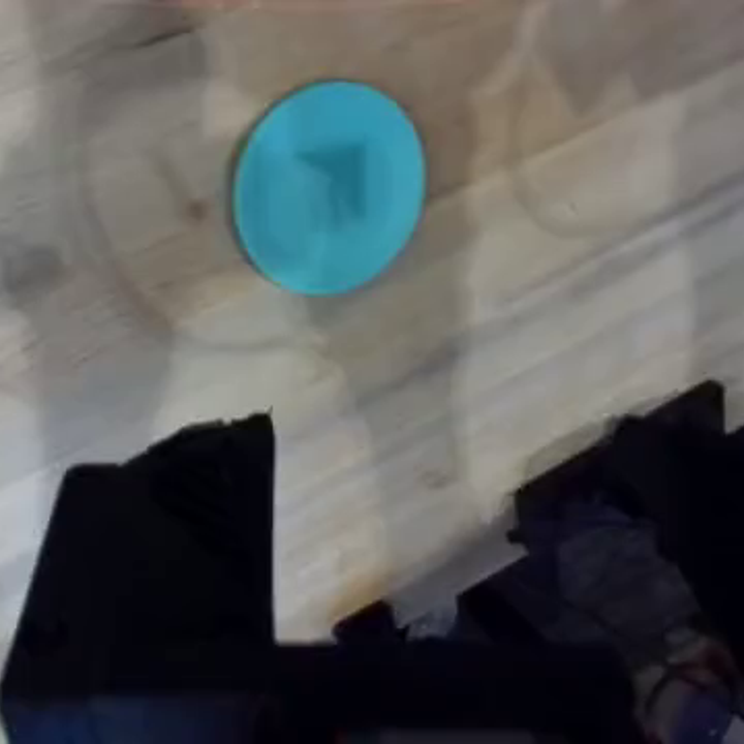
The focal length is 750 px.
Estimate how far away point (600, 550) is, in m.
0.573
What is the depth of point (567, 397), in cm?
55.3
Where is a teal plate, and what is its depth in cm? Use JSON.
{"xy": [329, 187], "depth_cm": 41.2}
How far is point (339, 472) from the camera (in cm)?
49.9
